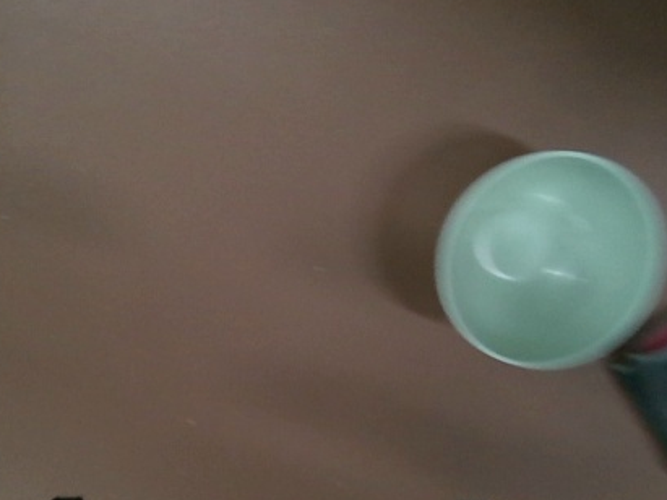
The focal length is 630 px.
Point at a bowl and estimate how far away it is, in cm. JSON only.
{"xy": [552, 257], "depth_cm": 37.4}
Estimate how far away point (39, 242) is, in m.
0.38
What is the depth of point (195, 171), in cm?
37.2
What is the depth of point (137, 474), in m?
0.42
